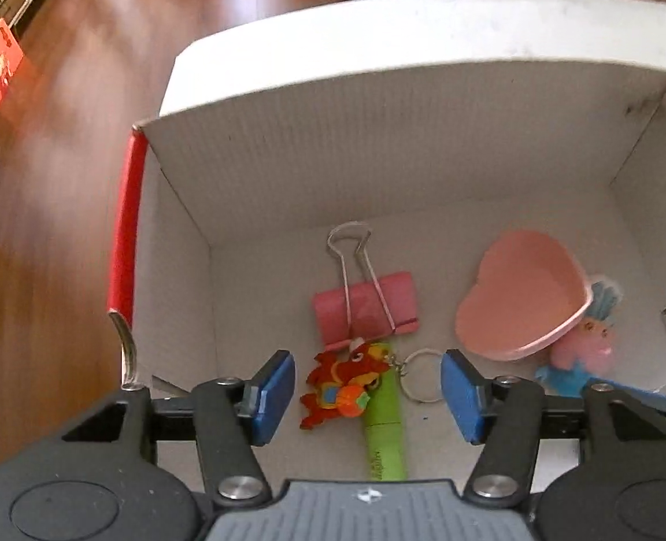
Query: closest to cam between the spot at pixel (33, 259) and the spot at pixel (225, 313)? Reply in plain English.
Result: Comparing how far the spot at pixel (33, 259) and the spot at pixel (225, 313) are from the camera, the nearer is the spot at pixel (225, 313).
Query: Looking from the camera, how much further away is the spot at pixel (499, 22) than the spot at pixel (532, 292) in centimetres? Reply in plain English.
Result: Measured from the camera, the spot at pixel (499, 22) sits behind the spot at pixel (532, 292) by 14.1 cm.
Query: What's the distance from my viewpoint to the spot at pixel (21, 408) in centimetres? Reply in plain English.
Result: The spot at pixel (21, 408) appears at a camera distance of 96.3 cm.
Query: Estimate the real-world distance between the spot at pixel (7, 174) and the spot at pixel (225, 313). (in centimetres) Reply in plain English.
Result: The segment joining the spot at pixel (7, 174) and the spot at pixel (225, 313) has a length of 174.6 cm.
